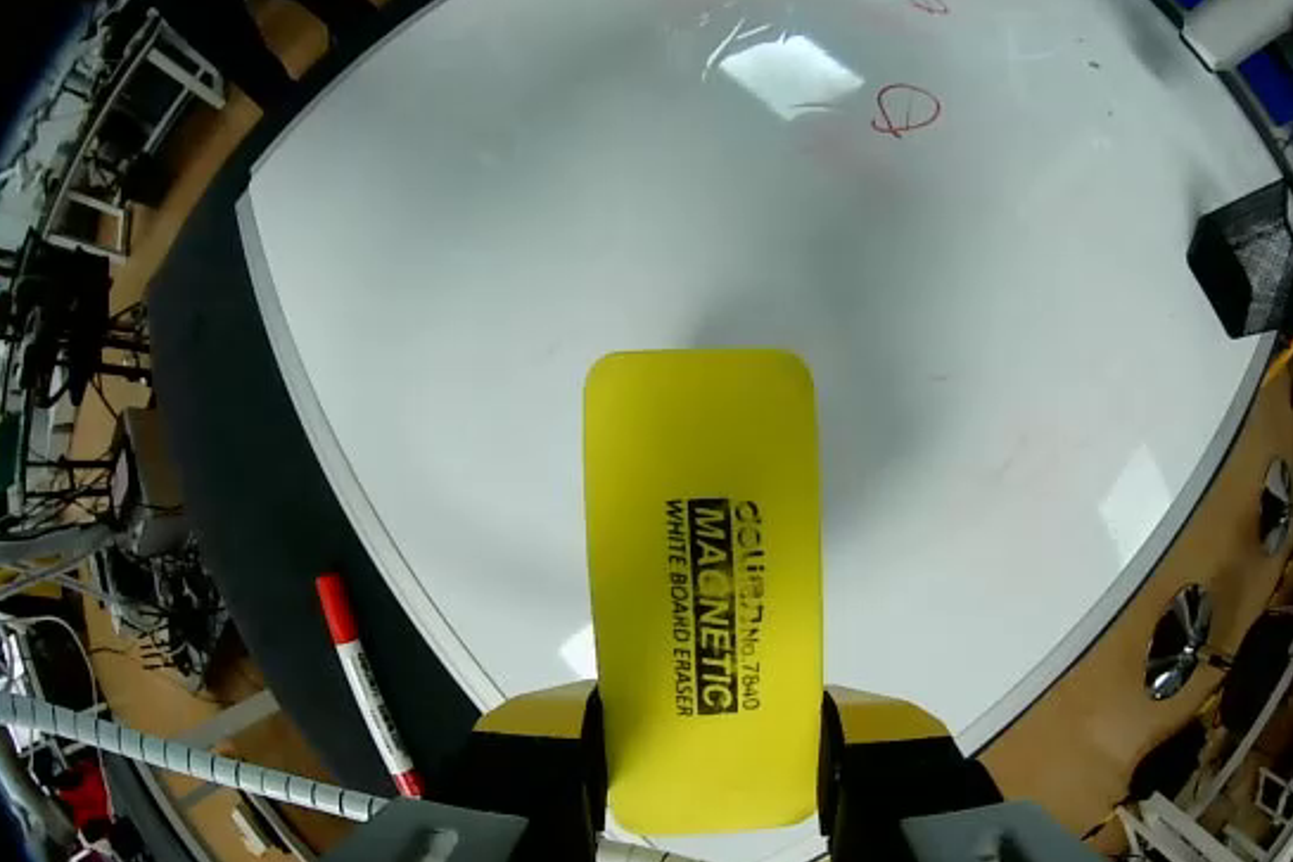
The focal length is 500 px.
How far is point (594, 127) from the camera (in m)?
0.20
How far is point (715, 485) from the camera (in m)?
0.09
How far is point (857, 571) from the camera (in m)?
0.20
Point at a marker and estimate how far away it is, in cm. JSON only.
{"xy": [333, 594], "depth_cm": 20.1}
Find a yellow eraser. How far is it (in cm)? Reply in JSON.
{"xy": [703, 468], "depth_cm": 9.4}
